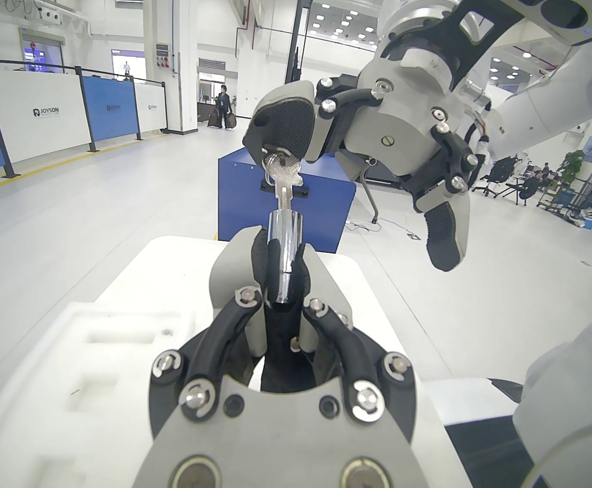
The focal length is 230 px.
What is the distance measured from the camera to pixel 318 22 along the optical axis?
213.27 inches

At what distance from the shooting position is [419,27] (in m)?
0.148

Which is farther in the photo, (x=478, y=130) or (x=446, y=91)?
(x=478, y=130)

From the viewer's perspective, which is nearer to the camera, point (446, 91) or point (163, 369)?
point (163, 369)

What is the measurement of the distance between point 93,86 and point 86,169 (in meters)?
1.631

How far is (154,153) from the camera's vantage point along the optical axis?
3.719m

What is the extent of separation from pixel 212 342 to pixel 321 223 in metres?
0.646

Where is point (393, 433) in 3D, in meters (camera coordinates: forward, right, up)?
(0.051, 0.024, -0.045)

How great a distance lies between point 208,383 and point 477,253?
10.476 feet

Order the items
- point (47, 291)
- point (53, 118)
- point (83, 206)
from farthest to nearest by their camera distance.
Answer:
point (53, 118) → point (83, 206) → point (47, 291)

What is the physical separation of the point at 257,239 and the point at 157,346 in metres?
0.307

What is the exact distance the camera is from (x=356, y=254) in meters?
2.017

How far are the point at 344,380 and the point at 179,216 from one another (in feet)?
7.265

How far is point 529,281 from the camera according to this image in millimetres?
2185

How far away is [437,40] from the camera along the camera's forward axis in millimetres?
146

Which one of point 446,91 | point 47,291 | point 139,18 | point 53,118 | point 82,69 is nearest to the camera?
point 446,91

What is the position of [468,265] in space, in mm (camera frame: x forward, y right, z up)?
(2244, 1714, -211)

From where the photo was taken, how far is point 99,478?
0.174 m

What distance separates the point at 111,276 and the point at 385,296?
1760 millimetres

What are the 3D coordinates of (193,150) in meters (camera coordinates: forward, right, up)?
(4.355, -2.035, 1.878)

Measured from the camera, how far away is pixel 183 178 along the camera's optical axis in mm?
2839

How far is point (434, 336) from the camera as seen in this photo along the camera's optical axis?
134.1 centimetres

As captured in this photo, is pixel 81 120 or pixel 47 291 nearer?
pixel 47 291
